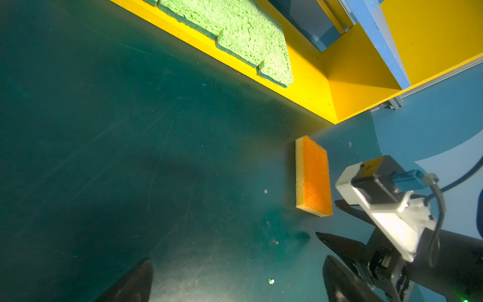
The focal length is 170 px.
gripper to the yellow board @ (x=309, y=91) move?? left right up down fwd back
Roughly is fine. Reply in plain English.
About 16 cm to the right, 6 cm up and 32 cm forward.
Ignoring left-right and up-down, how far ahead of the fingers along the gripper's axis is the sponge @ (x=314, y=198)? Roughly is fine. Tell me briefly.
Still 15 cm.
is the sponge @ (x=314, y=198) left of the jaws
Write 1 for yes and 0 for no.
0
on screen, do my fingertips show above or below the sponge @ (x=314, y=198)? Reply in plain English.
In the image, the fingertips are below the sponge @ (x=314, y=198).
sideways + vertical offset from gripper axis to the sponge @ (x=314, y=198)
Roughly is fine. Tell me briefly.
Move 12 cm to the right and 7 cm down.
